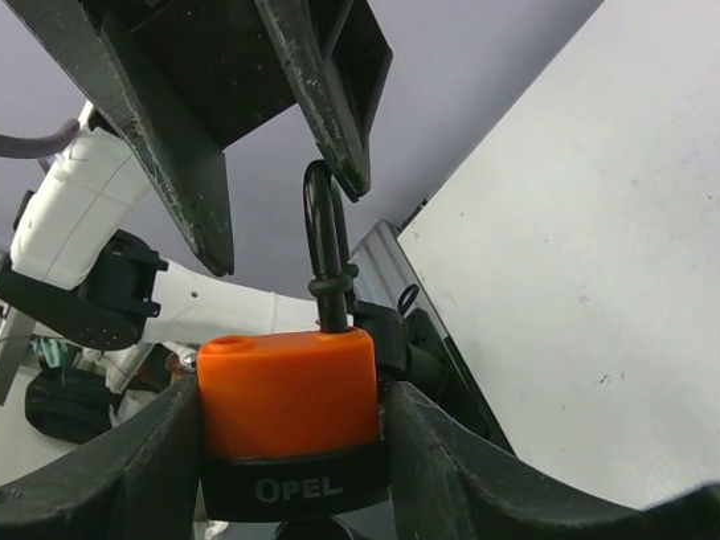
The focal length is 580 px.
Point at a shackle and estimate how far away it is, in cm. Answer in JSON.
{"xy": [322, 225], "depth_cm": 13.5}
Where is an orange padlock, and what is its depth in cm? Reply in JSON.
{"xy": [286, 391], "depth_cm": 13.1}
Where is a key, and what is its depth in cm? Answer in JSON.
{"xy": [290, 479], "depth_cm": 13.0}
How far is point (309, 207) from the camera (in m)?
0.138
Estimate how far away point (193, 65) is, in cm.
19.3
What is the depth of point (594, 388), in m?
0.507
